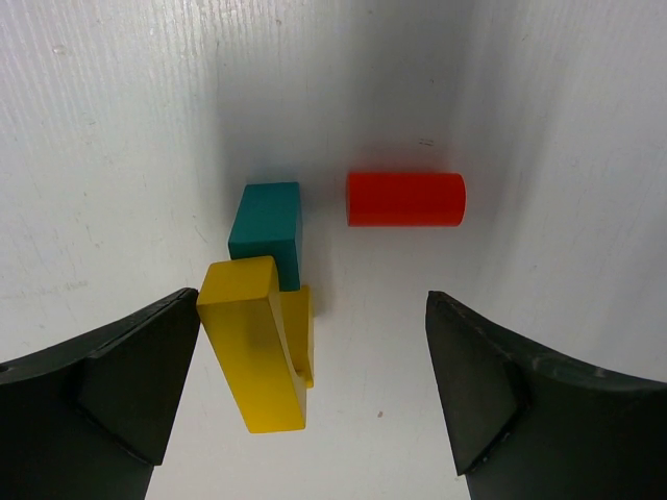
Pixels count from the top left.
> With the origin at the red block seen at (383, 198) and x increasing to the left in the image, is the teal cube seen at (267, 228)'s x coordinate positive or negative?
positive
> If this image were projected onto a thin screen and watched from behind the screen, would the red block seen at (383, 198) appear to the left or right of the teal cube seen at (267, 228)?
left
